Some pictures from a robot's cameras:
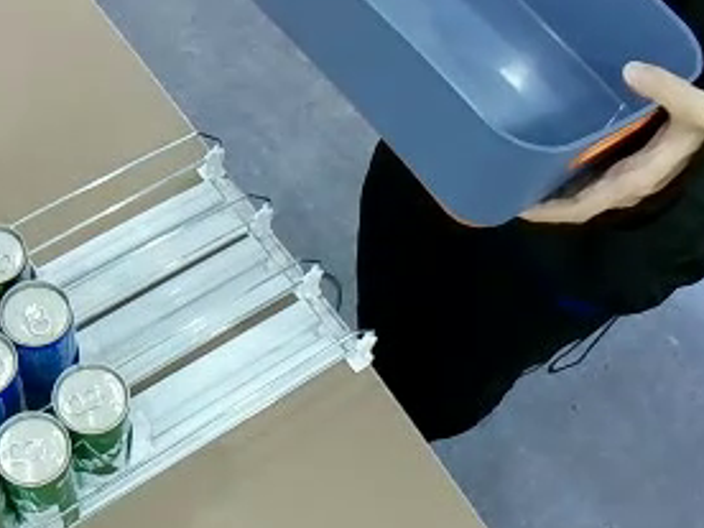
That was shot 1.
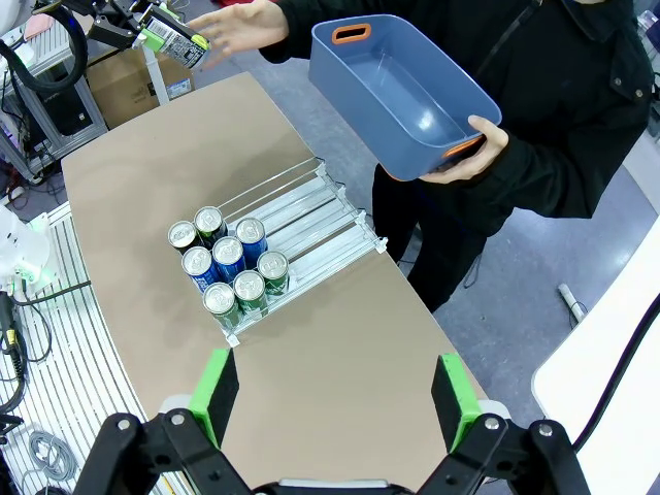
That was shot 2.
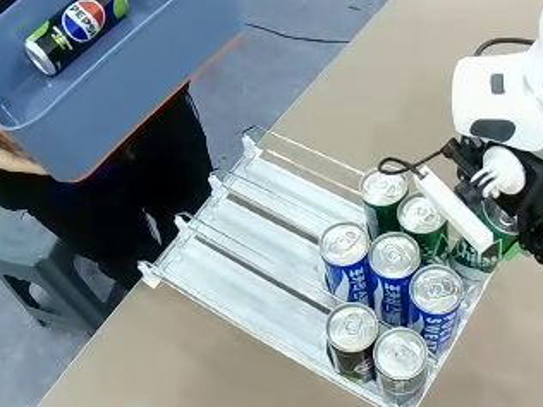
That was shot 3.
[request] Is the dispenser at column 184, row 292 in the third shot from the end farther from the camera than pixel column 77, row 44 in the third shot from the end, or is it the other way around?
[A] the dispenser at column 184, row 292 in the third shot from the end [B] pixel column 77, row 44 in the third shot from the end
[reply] [B]
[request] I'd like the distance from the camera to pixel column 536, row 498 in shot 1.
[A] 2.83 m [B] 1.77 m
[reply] [B]
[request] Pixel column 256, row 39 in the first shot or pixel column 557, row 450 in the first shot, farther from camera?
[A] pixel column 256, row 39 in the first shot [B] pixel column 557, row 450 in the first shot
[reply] [A]
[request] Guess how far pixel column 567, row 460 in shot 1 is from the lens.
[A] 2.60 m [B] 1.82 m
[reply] [B]
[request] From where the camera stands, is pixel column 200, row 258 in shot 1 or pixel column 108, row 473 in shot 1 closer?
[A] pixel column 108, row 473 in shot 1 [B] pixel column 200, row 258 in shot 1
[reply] [A]
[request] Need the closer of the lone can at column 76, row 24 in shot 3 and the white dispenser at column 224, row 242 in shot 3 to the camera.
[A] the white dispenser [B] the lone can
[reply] [B]
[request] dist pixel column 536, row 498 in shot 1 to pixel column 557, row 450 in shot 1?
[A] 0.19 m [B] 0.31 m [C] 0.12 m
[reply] [C]
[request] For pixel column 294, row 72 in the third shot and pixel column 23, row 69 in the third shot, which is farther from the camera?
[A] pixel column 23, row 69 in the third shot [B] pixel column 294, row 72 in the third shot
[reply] [B]
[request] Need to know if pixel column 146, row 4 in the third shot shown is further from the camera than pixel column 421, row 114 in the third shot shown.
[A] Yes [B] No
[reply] [B]
